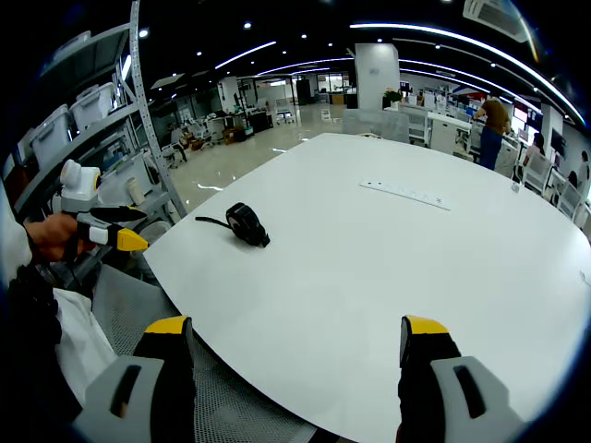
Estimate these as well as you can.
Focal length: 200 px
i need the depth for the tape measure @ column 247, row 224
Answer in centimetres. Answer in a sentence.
Looking through the camera, the tape measure @ column 247, row 224 is about 40.0 centimetres away.
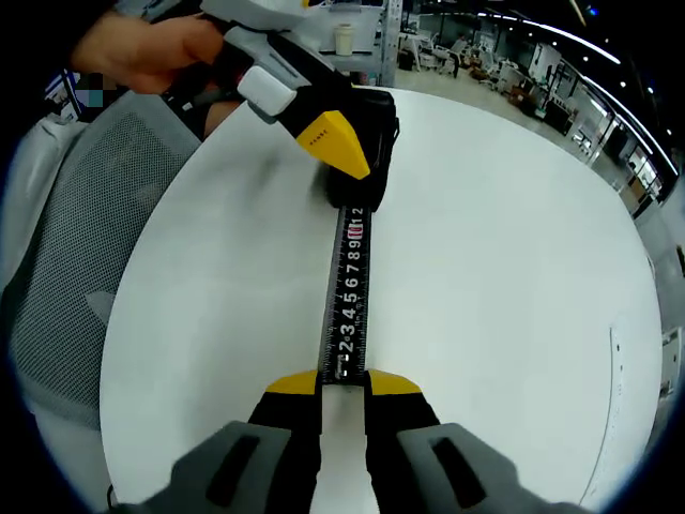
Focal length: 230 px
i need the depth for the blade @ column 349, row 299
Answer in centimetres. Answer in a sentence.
Looking through the camera, the blade @ column 349, row 299 is about 12.9 centimetres away.
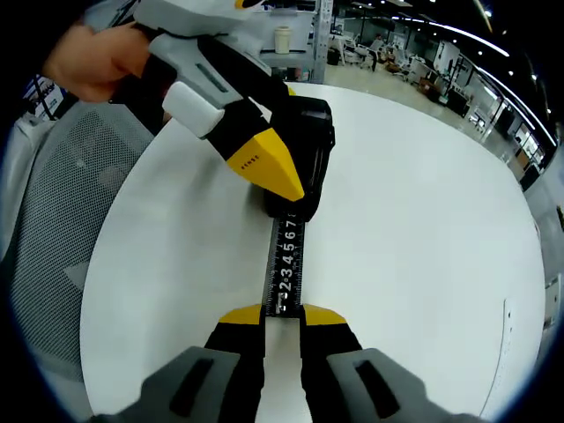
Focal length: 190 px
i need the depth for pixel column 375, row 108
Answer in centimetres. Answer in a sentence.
Looking through the camera, pixel column 375, row 108 is about 28.6 centimetres away.
